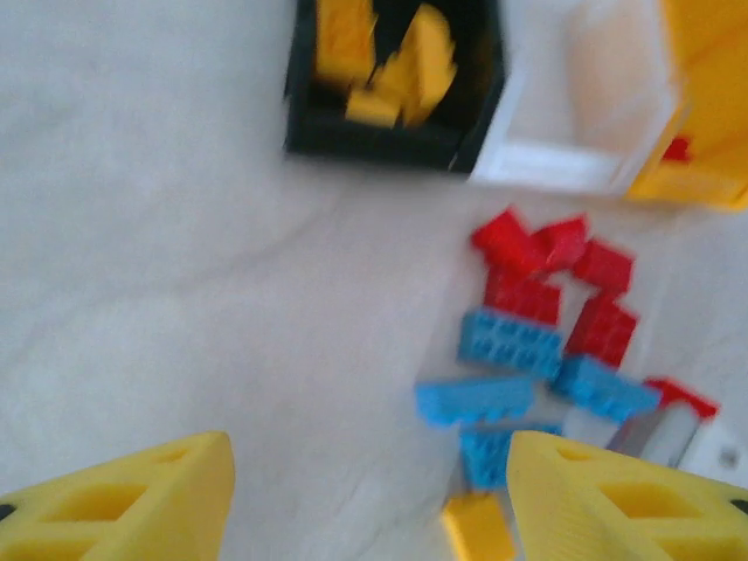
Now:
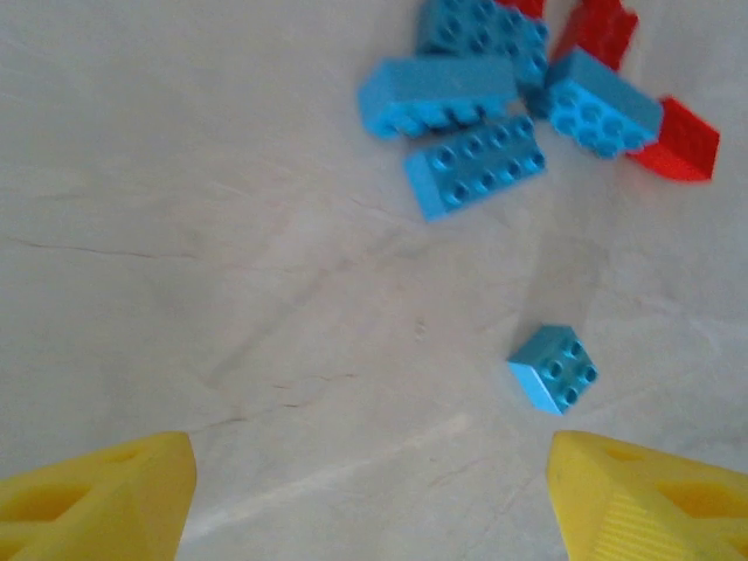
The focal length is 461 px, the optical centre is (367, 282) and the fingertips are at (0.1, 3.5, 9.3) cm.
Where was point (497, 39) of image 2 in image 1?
[521, 347]
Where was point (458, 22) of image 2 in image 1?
[491, 339]
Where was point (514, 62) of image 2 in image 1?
[534, 369]
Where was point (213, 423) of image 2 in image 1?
out of view
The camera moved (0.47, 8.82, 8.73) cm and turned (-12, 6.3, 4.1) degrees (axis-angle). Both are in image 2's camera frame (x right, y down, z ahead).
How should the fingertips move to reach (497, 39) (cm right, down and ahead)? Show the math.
Match in image 1: (521, 347)
Lens distortion: small
With the camera's turn undone = (521, 347) rotated by (12, -6.3, -4.1) degrees = (466, 240)
Shift in y = 240 - 39 = 201 px
Pixels from centre = 240 - 282 = -42 px
Depth = (focal length * move down - pixels from centre * move ahead) / shift = (461 * 8.82 - (-42) * 8.73) / 201 = (4066.02 - (-366.66)) / 201 = 4432.68 / 201 = 22.1 cm
Right of the camera ≈ 6.3 cm
Down from the camera ≈ -11.8 cm
From the fingertips = (right, down, depth) - fingertips = (6.3, -11.8, 22.1) - (0.1, 3.5, 9.3) = (6.2, -15.3, 12.8) cm
Between the fingers? no
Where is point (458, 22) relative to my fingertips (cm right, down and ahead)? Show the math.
Match in image 1: (491, 339)
Lens distortion: small
With the camera's turn undone = (491, 339) rotated by (12, -6.3, -4.1) degrees = (438, 235)
Shift in y = 235 - 22 = 213 px
Pixels from centre = 235 - 282 = -47 px
Depth = (focal length * move down - pixels from centre * move ahead) / shift = (461 * 8.82 - (-47) * 8.73) / 213 = (4066.02 - (-410.31)) / 213 = 4476.33 / 213 = 21.0 cm
Right of the camera ≈ 4.2 cm
Down from the camera ≈ -12.0 cm
From the fingertips = (right, down, depth) - fingertips = (4.2, -12.0, 21.0) - (0.1, 3.5, 9.3) = (4.1, -15.5, 11.7) cm
Between the fingers? no
